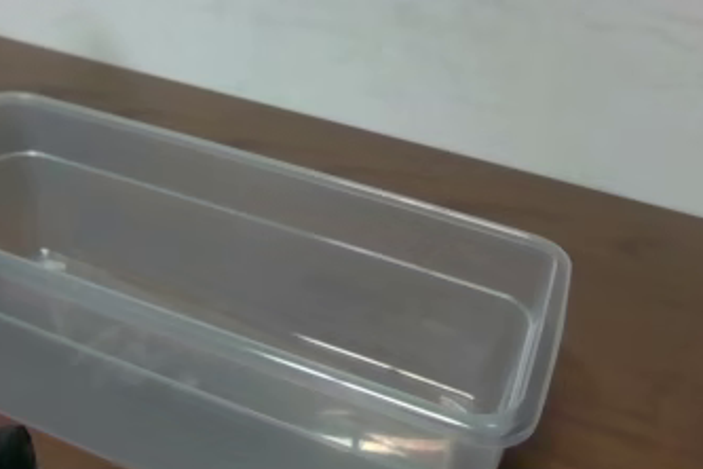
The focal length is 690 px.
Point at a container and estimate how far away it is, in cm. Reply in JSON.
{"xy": [267, 351], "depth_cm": 22.6}
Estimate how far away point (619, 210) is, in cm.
57.1
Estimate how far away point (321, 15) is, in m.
0.614
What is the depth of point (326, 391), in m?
0.224
